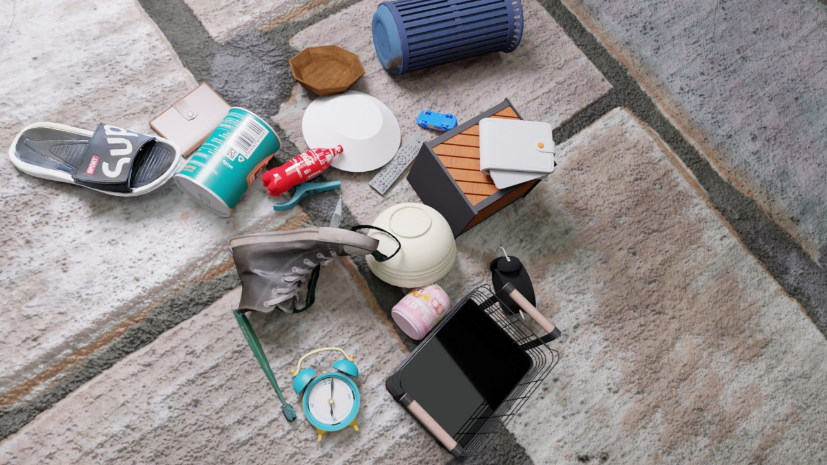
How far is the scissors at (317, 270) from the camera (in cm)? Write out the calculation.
Edge pixels: (341, 196), (295, 311)
Physical span across the line of sight ≈ 19.2 cm
Span in pixels = √((341 - 295)² + (311 - 196)²) = 124 px
Focal length ≈ 590 px
Depth = focal length × physical span / span in pixels = 590 × 19.2 / 124 = 91.4 cm
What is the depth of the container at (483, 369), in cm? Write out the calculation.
Edge pixels: (535, 306), (423, 426)
Physical span across the line of sight ≈ 24.7 cm
Span in pixels = √((535 - 423)² + (426 - 306)²) = 164 px
Depth = focal length × physical span / span in pixels = 590 × 24.7 / 164 = 88.9 cm
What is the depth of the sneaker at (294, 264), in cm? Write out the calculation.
Edge pixels: (232, 257), (378, 243)
Physical span across the line of sight ≈ 21.6 cm
Span in pixels = √((378 - 232)² + (257 - 243)²) = 147 px
Depth = focal length × physical span / span in pixels = 590 × 21.6 / 147 = 86.7 cm
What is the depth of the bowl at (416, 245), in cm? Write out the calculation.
Edge pixels: (365, 256), (456, 255)
Physical span across the line of sight ≈ 14.5 cm
Span in pixels = √((456 - 365)² + (256 - 255)²) = 91 px
Depth = focal length × physical span / span in pixels = 590 × 14.5 / 91 = 94.0 cm
